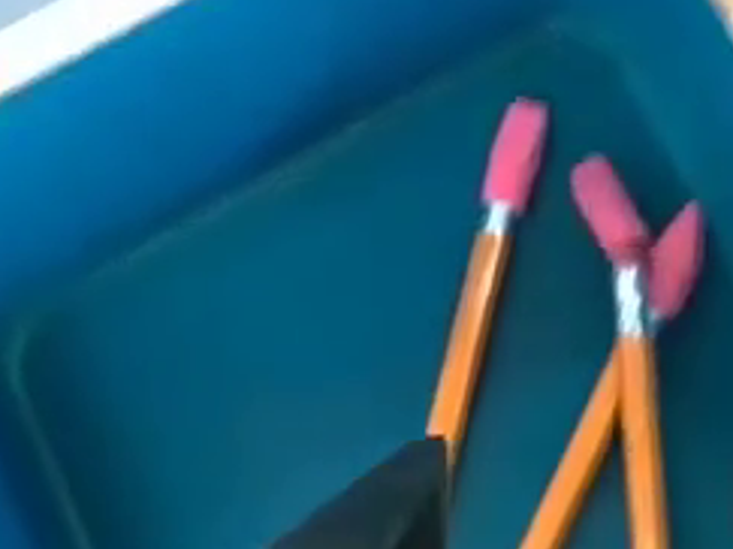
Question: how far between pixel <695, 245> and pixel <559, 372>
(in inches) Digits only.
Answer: 1.7

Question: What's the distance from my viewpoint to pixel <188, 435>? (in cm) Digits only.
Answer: 24.6

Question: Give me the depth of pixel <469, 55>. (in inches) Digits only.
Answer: 9.4

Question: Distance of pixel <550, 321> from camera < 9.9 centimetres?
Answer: nope

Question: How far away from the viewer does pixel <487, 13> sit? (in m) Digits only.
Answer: 0.227

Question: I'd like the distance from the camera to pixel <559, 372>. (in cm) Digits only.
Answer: 22.0

